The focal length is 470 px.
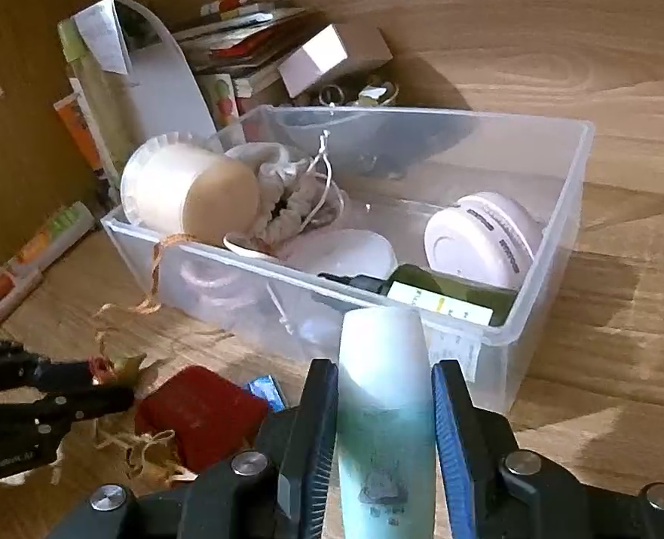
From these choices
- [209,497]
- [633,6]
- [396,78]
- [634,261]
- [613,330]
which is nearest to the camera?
[209,497]

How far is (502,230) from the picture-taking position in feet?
0.61

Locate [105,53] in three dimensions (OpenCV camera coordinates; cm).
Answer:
(-20.9, -19.0, 35.1)

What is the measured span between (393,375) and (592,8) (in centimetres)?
32.9

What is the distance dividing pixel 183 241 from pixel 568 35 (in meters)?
0.32

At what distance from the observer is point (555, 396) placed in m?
0.18

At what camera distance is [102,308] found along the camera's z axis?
0.34m

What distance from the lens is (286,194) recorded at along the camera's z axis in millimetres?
281

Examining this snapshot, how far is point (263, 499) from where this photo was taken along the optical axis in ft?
0.25

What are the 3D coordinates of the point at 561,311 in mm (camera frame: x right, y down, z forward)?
(118, 22, 219)

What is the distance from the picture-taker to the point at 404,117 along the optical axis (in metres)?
0.28

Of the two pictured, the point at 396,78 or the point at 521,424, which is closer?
the point at 521,424

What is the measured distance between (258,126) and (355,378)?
0.28 metres

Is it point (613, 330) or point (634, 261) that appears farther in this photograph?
point (634, 261)

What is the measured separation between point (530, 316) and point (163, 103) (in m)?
0.39

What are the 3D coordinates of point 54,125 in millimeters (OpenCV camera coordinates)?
(-331, -165, 460)

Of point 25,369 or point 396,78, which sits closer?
point 25,369

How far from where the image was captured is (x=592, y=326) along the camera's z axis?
0.20 meters

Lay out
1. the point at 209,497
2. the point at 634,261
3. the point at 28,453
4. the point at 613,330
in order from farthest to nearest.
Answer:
the point at 634,261 > the point at 613,330 > the point at 28,453 > the point at 209,497

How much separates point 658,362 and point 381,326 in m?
0.15

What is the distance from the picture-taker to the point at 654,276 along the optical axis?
8.45 inches

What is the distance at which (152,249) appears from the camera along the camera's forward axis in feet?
0.82

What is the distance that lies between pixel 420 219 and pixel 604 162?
0.16m
